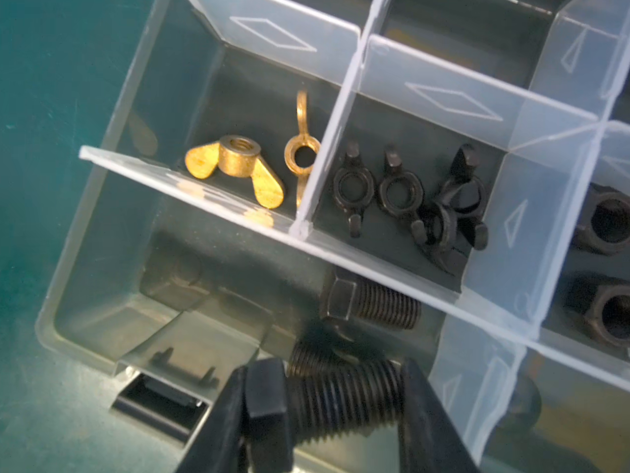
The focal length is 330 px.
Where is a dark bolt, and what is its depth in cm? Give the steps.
Location: (354, 297)
Edges: (323, 289), (415, 324)
Size in the image = sqrt((415 - 323)^2 + (324 - 289)^2) = 98 px
Real size: about 4.2 cm
Distance from the camera = focal length * real size / size in the image = 330 * 4.2 / 98 = 14.1 cm
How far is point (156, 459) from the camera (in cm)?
15.9
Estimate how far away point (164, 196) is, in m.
0.16
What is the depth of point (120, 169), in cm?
10.2
